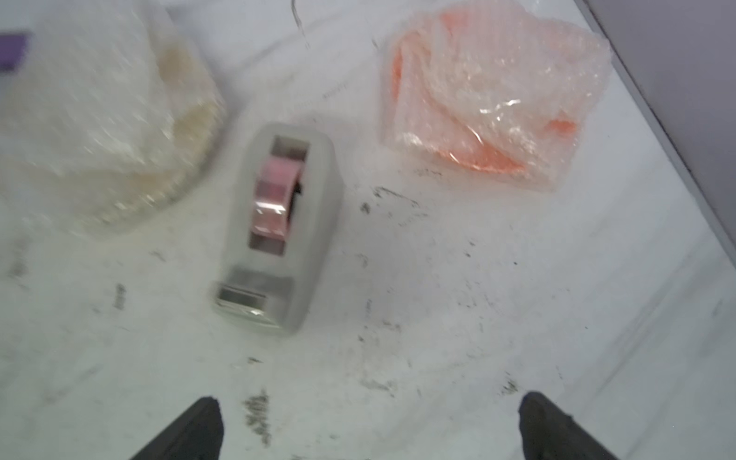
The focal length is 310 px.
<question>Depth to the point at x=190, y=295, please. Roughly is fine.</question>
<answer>9 in.</answer>
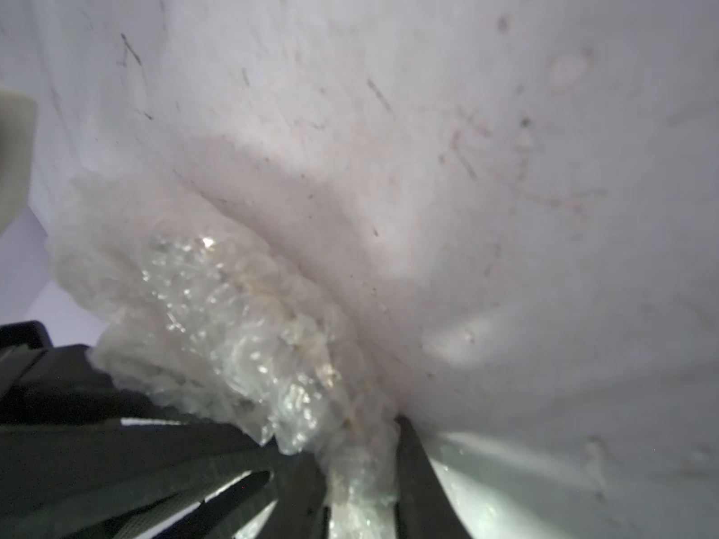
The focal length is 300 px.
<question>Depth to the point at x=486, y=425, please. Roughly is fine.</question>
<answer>3 in.</answer>
